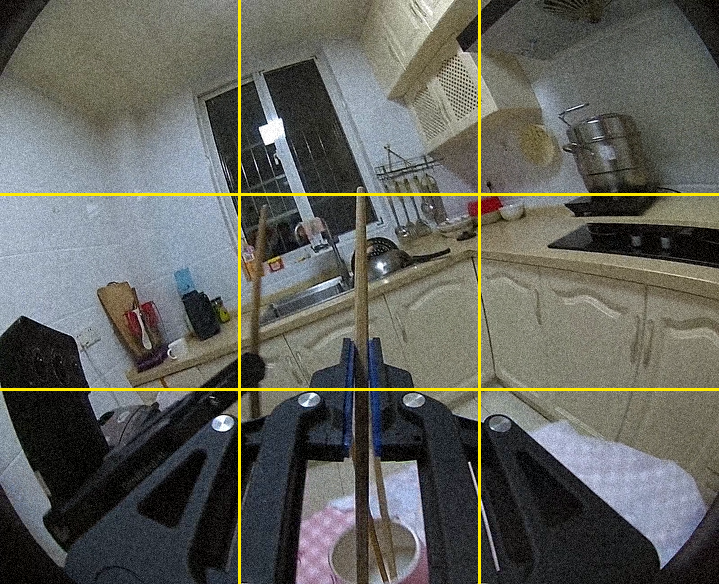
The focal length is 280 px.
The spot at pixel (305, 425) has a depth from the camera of 2.7 in.
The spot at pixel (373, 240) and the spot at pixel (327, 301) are 18.2 in apart.
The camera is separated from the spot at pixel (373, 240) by 56.7 in.
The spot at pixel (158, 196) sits 52.2 in from the camera.
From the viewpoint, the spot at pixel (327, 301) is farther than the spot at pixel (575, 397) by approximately 17.3 in.
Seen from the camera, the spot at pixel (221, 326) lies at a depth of 55.4 in.
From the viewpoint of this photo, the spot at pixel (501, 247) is 38.6 in away.
